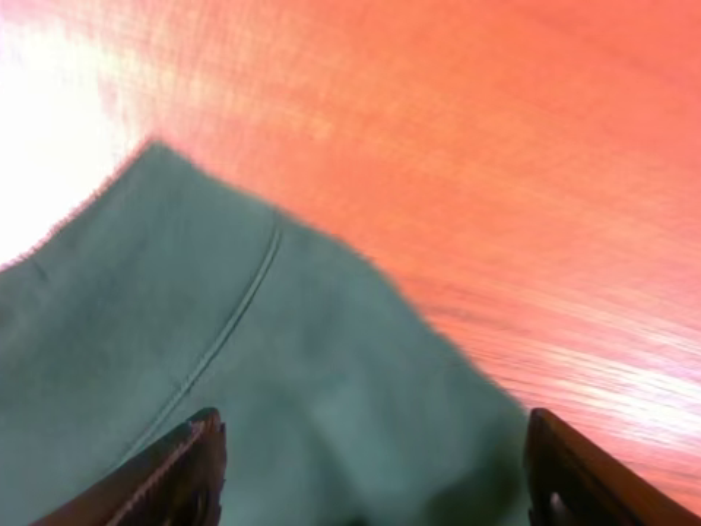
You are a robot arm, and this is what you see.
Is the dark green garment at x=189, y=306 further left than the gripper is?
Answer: yes
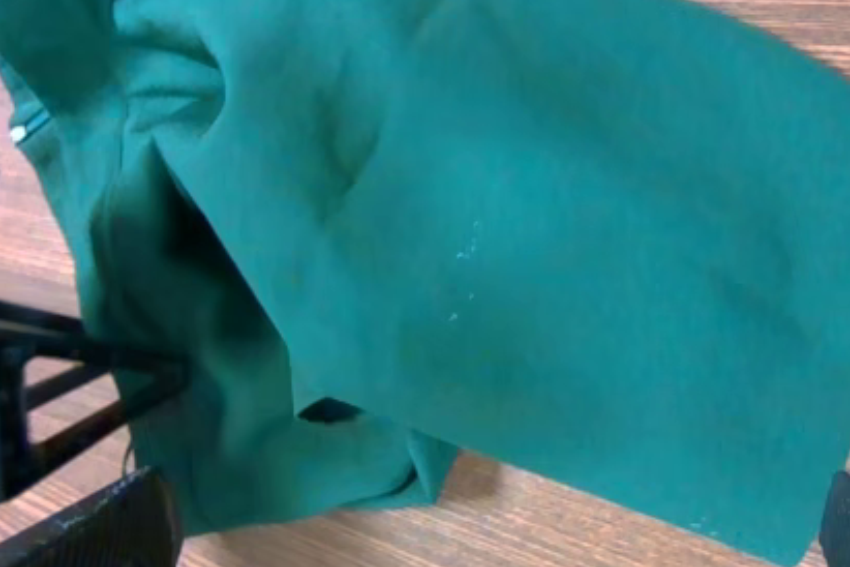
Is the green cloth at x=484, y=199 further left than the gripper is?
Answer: yes
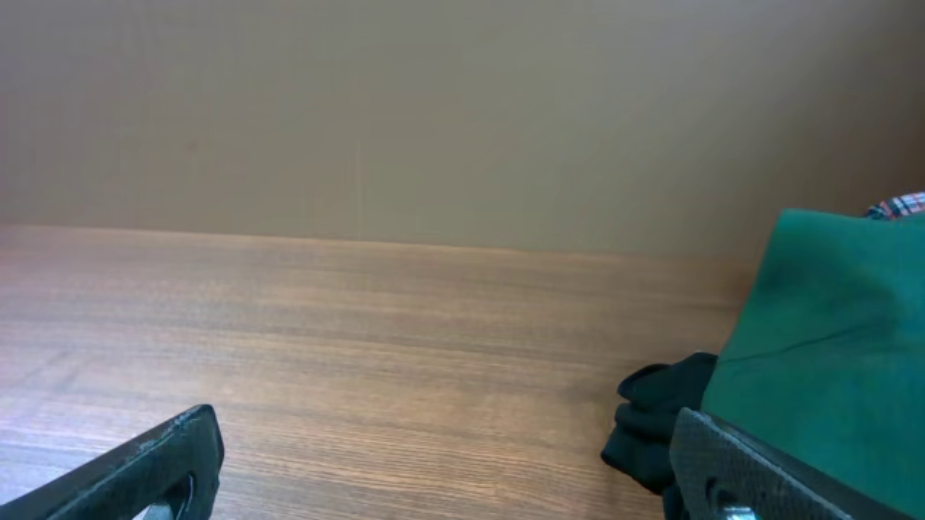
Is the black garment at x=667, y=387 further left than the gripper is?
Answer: no
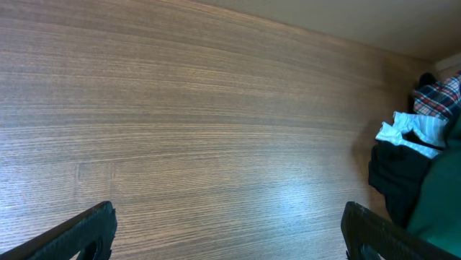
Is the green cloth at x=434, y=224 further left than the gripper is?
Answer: no
